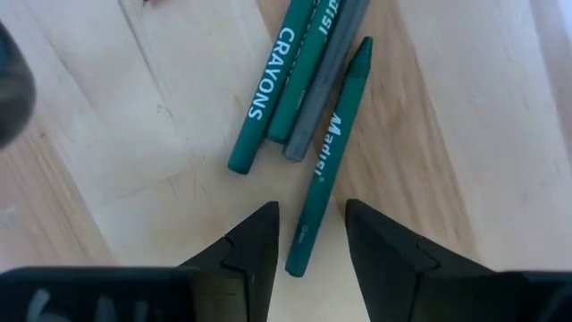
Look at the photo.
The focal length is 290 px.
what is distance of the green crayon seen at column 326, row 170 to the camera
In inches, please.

Its depth is about 4.0 inches.

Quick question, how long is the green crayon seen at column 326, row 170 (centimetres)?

Probably 8.9 centimetres.

